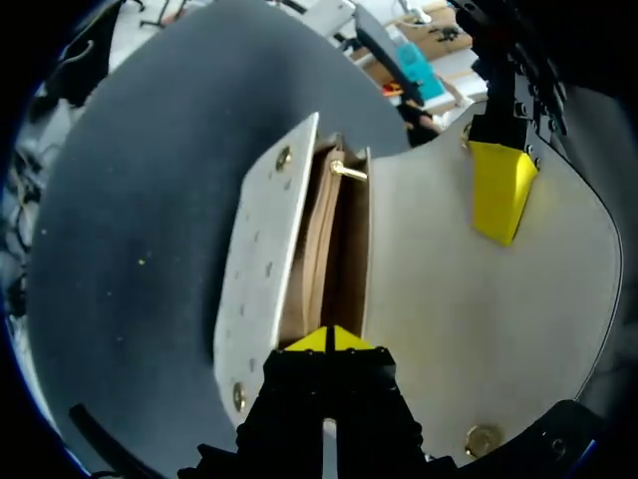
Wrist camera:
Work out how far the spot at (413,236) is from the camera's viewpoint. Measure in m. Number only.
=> 0.109
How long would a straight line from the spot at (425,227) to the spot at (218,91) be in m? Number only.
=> 0.278
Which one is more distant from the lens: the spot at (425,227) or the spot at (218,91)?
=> spot at (218,91)
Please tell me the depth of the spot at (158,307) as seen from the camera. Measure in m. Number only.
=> 0.137
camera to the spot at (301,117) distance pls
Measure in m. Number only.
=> 0.282
